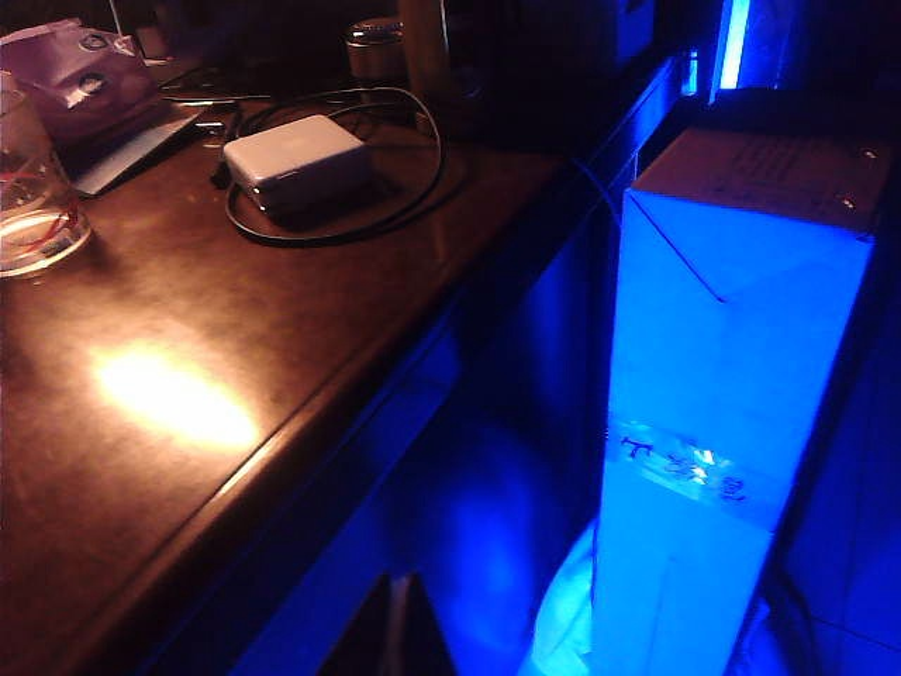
**Please estimate the fingertips' distance from the tall box at (718, 409). Report lengths in metres.**
0.321

